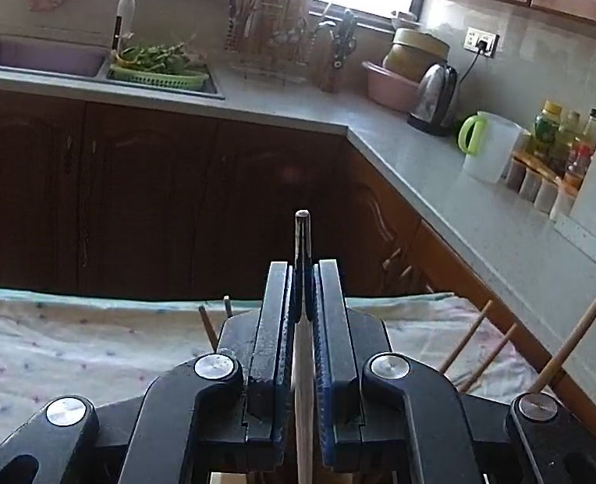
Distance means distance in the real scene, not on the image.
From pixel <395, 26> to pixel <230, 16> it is 2.4 ft.
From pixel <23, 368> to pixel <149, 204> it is 3.0 ft.
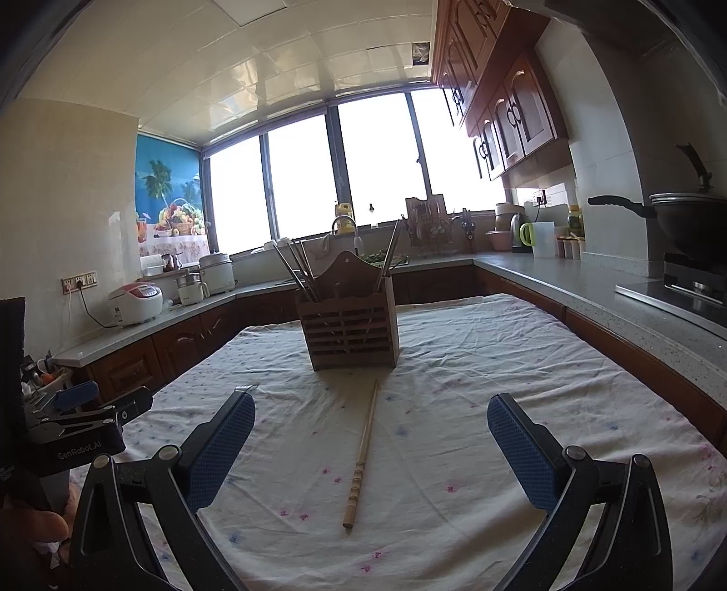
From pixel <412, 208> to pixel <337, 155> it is 2.7 ft.
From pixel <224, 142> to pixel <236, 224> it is 2.8 ft.
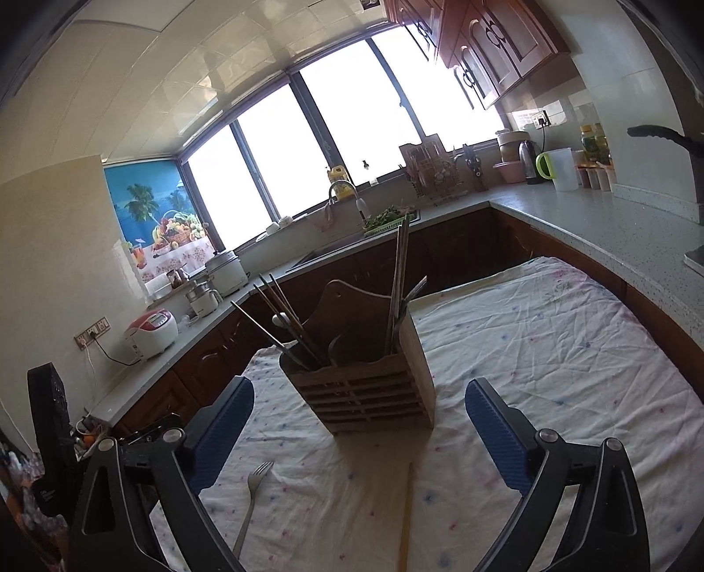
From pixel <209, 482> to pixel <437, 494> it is 0.7 ft.
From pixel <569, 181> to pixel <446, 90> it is 4.2 ft.
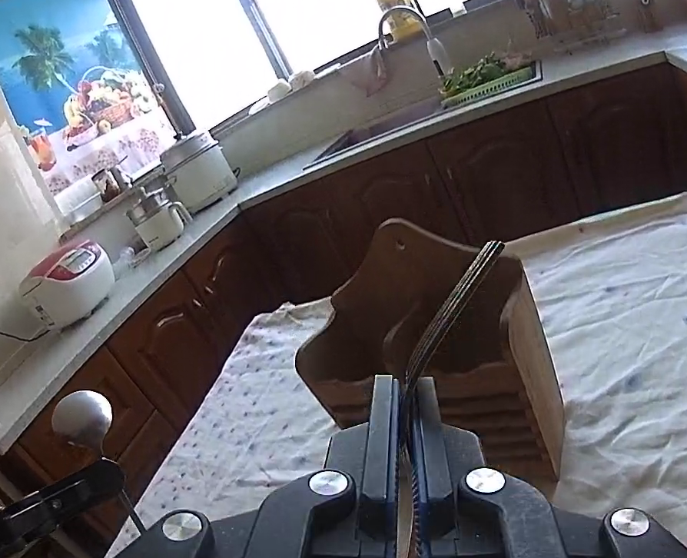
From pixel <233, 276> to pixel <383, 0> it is 3.8 ft.
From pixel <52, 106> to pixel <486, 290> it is 7.0 ft.
